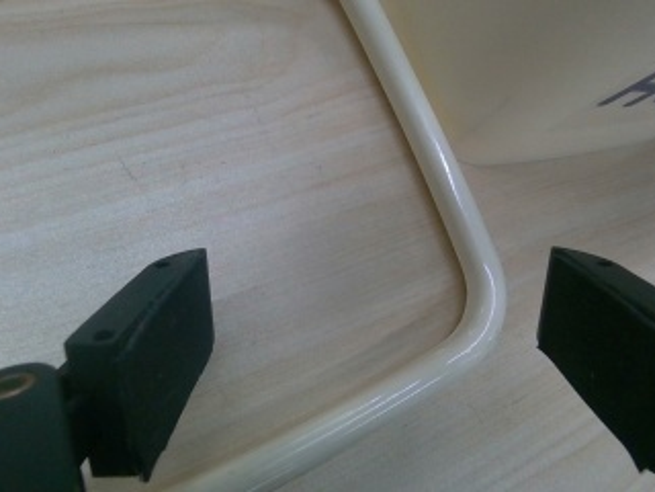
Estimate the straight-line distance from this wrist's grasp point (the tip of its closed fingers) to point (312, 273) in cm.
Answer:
2.6

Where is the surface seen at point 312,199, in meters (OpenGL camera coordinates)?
(-0.005, 0.014, -0.140)

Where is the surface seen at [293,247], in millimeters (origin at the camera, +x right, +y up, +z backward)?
(-10, 0, -134)

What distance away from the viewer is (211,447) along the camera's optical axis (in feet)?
0.371

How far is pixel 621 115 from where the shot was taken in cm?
14.5

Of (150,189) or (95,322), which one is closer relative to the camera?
(95,322)

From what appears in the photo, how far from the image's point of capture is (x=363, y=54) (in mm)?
163

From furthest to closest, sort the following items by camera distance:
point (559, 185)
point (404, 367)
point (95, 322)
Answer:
point (559, 185)
point (404, 367)
point (95, 322)

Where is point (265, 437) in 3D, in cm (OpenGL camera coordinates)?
(-1.6, -5.1, -11.7)

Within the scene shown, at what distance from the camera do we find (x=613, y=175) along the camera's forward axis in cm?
18.6

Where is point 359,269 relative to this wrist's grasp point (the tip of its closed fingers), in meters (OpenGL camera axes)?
(-0.001, 0.000, -0.025)

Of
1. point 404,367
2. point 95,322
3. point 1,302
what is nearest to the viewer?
point 95,322

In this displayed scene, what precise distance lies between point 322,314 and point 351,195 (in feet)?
0.131

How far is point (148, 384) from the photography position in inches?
2.74

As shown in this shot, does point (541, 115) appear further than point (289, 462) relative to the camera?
Yes

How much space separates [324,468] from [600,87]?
128 mm

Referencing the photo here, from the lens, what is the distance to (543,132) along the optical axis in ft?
0.475

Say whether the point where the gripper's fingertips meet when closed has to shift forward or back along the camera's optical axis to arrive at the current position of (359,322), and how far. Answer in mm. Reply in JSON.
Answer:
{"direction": "forward", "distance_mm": 21}

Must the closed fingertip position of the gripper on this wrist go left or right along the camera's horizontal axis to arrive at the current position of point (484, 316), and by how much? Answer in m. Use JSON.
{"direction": "right", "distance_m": 0.036}

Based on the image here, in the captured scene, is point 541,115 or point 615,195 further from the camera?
point 615,195

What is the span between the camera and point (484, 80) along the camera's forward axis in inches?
5.39

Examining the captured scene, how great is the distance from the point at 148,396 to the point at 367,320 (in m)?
0.077

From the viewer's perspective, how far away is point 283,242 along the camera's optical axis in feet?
0.438

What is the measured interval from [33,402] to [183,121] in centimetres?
9.6

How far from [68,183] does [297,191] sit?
6.3 cm

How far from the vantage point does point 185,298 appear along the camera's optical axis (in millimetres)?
84
